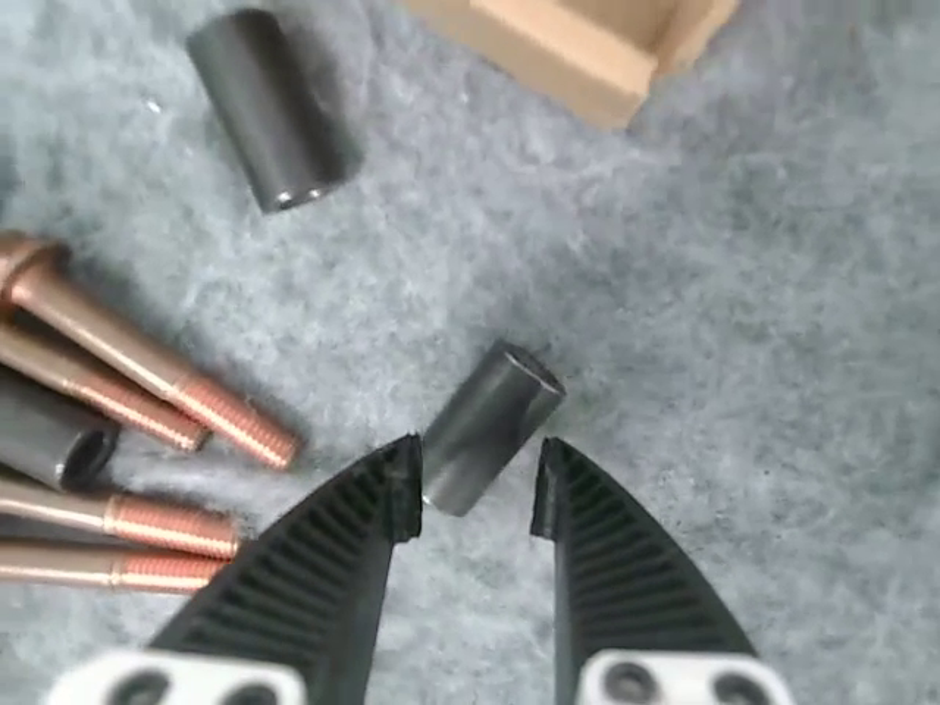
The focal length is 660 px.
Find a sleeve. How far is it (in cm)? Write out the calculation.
Position in the image: (492, 426)
Endpoints: (448, 402), (513, 457)
Size in the image = √((513 − 448)² + (457 − 402)²) = 85 px
Physical size ≈ 1.8 cm
Distance = focal length × physical size / size in the image = 660 × 1.8 / 85 = 14.0 cm
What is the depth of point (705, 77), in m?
0.126
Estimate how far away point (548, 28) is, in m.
0.095
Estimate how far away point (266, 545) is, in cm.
9.8
